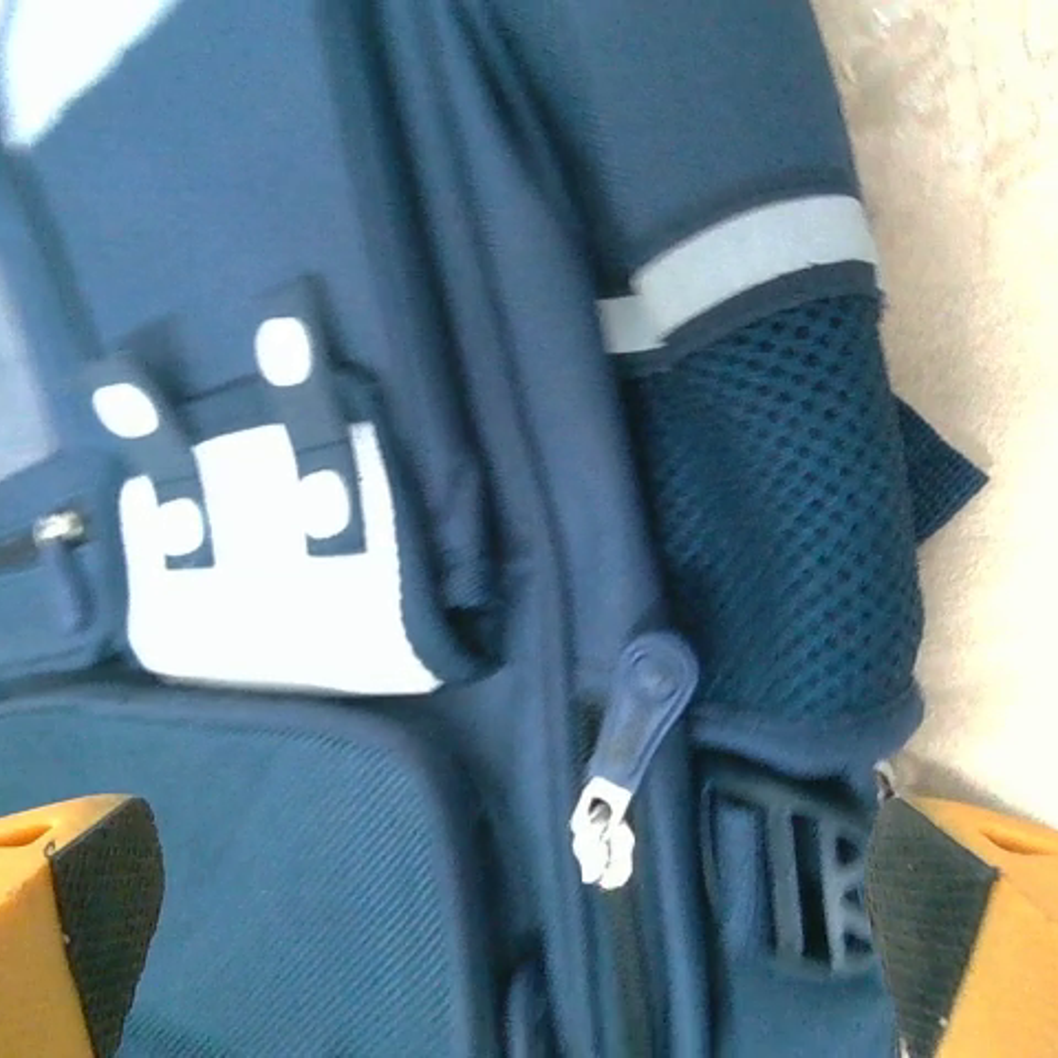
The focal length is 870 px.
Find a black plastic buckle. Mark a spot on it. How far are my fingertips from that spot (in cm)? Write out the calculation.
Where the fingertips would meet: pixel (512, 836), depth ~ 9.4 cm
Black plastic buckle: pixel (812, 827), depth ~ 13.6 cm
Forward = object depth - fingertip depth = 13.6 - 9.4 = 4.2 cm
Right of the fingertips ~ 4.8 cm
Down from the fingertips ~ 1.4 cm
Total distance = sqrt(forward**2 + right**2 + down**2) = sqrt(4.2**2 + 4.8**2 + 1.4**2) = 6.5 cm
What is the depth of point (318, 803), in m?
0.192
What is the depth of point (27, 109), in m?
0.216
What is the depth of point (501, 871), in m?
0.169
